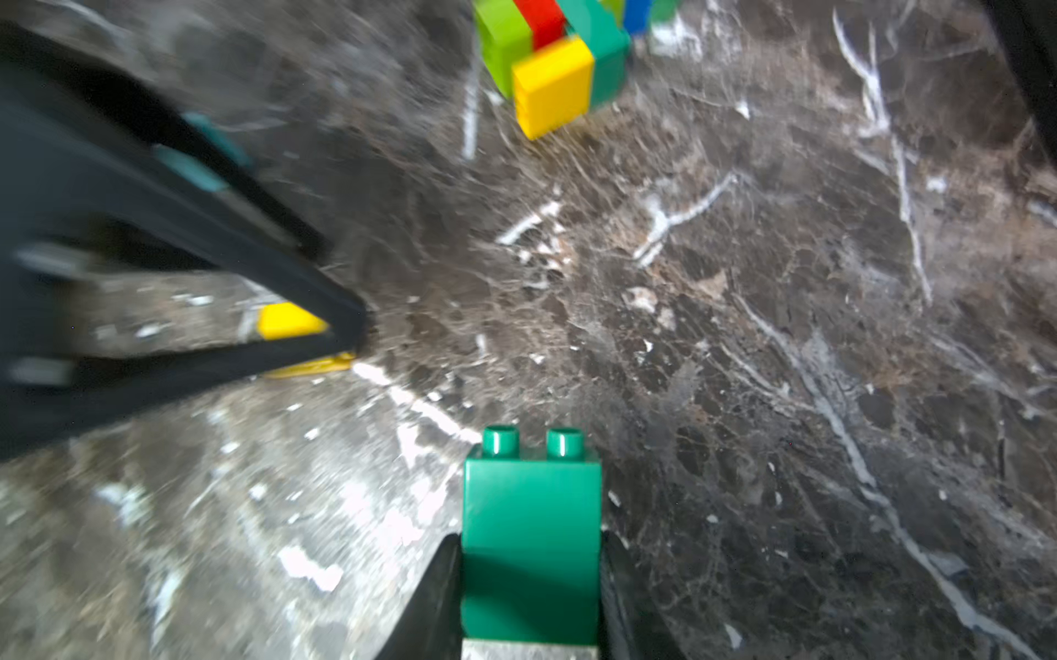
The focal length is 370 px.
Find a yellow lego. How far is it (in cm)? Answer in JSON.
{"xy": [552, 74], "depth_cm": 18.4}
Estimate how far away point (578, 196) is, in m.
0.202
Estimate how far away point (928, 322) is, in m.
0.174
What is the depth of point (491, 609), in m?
0.084
